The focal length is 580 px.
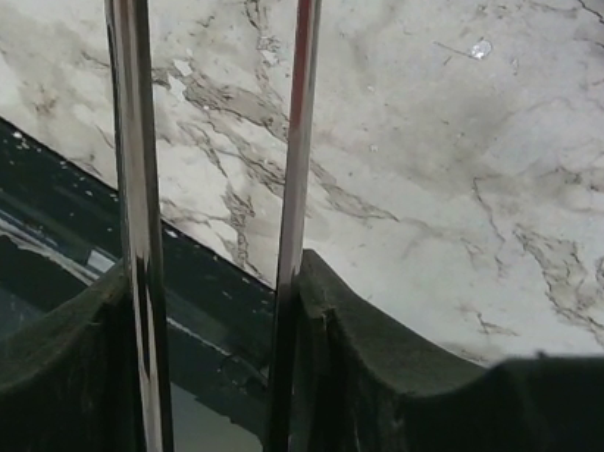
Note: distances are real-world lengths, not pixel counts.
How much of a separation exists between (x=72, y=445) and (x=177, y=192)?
218mm

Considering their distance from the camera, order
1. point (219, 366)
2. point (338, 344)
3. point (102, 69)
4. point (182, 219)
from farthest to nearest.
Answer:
point (219, 366), point (182, 219), point (102, 69), point (338, 344)

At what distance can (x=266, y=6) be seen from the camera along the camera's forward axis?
0.214 metres

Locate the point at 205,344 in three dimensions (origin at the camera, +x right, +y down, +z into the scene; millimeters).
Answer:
(-60, 72, 355)

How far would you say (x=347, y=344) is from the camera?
8.5 centimetres

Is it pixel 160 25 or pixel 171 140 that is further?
pixel 171 140

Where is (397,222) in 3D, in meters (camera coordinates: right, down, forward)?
(0.044, -0.002, 0.274)

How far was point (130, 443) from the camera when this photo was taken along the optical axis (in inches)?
4.25

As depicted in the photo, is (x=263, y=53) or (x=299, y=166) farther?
(x=299, y=166)

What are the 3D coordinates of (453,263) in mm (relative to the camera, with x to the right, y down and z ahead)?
(71, 17, 285)

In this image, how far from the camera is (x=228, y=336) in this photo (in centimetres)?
34.9

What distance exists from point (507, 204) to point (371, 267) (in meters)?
0.072

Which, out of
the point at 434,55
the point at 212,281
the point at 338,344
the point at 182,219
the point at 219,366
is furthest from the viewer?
the point at 219,366

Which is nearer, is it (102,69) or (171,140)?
(102,69)

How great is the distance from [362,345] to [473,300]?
0.229m

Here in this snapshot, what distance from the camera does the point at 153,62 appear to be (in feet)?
0.775

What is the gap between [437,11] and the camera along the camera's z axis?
207 mm

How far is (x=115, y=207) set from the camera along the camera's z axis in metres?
0.296

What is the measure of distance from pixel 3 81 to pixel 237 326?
0.184 m

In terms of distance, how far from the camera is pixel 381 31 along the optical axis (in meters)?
0.215

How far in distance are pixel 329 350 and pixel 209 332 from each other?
10.76 inches

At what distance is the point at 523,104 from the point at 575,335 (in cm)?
13.7

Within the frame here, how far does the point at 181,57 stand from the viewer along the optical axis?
23.3cm
